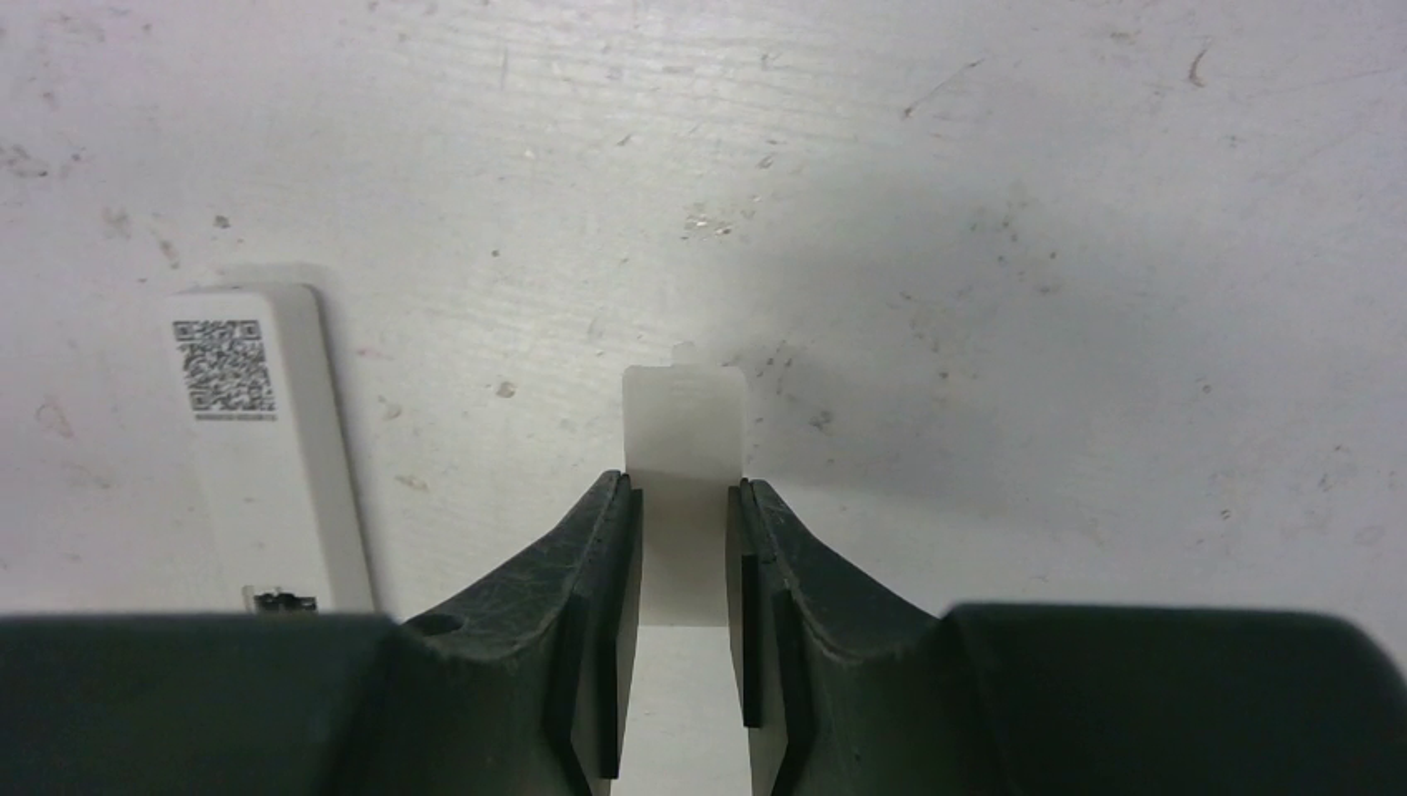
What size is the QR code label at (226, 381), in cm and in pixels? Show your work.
Real span ≈ 2.7 cm
Edge pixels: (215, 320), (234, 418)
Apparent span = √((234 - 215)² + (418 - 320)²) = 100 px
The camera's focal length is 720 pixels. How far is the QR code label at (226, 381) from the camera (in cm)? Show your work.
Distance = focal length · real span / apparent span = 720 · 2.7 / 100 = 19.4 cm
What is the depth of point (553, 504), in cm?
21.8
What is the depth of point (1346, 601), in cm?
19.8
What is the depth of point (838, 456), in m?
0.20
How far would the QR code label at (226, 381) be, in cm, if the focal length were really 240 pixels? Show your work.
Distance = focal length · real span / apparent span = 240 · 2.7 / 100 = 6.5 cm
